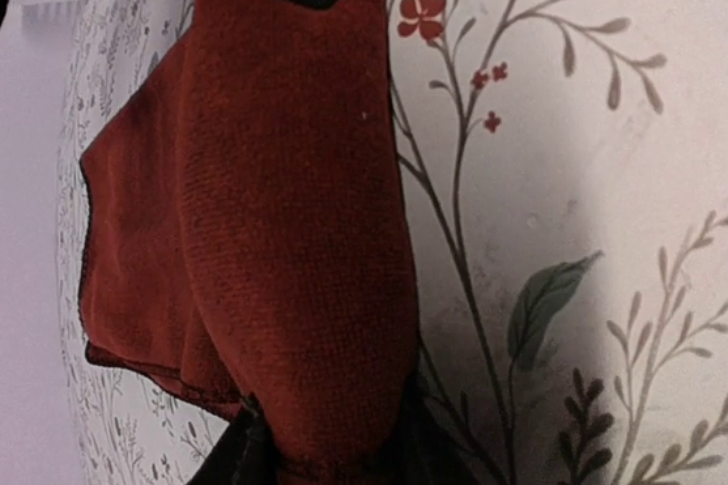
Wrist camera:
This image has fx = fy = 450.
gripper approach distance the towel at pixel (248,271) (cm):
0.7
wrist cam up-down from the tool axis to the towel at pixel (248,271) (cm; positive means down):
-3.5
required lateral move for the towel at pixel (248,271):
left
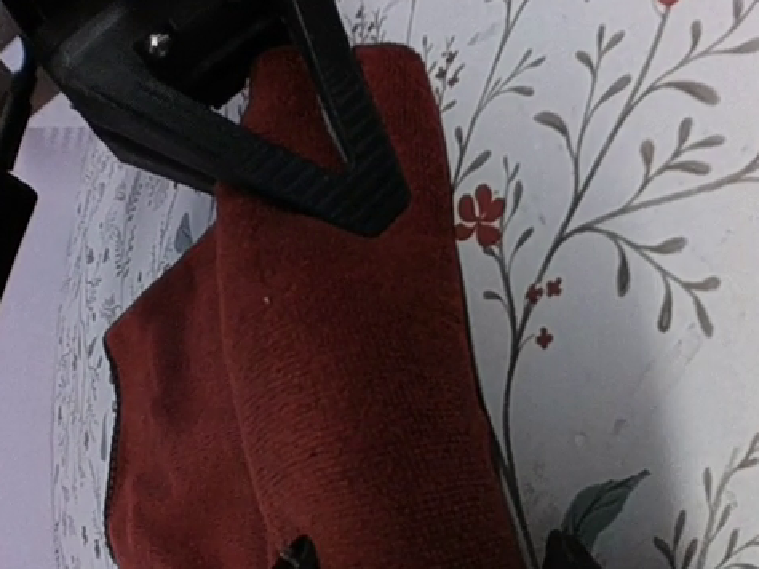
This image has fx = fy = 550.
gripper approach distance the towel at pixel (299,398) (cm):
1.6
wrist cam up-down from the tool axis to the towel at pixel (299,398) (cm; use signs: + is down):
-2.6
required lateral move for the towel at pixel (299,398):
left
